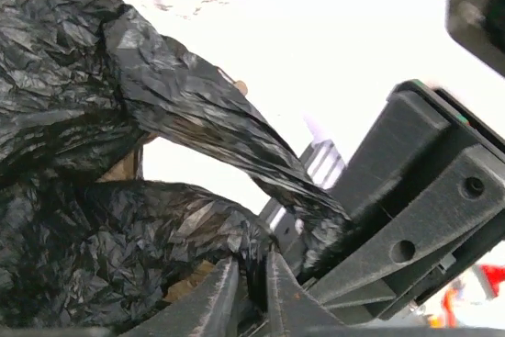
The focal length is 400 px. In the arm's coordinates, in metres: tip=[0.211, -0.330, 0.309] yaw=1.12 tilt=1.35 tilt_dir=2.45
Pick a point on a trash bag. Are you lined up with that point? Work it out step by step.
Trash bag: at (34, 80)
Spot straight below the gripper: (252, 261)
Error right in the picture ≈ -0.075 m
Error up in the picture ≈ 0.065 m
Picture right, in the arm's axes = (cos(yaw), sin(yaw)) = (cos(1.12), sin(1.12)) = (0.436, 0.900)
Picture up, in the arm's axes = (-sin(yaw), cos(yaw)) = (-0.900, 0.436)
Move = error right × picture right + error up × picture up = -0.075 × (0.436, 0.900) + 0.065 × (-0.900, 0.436) = (-0.091, -0.039) m
New position = tip + move = (0.211, -0.330) + (-0.091, -0.039) = (0.120, -0.369) m
Distance to move = √((-0.091)² + (-0.039)²) = 0.099 m
Lined up (within 0.02 m)? 0.099 ≥ 0.02, so no
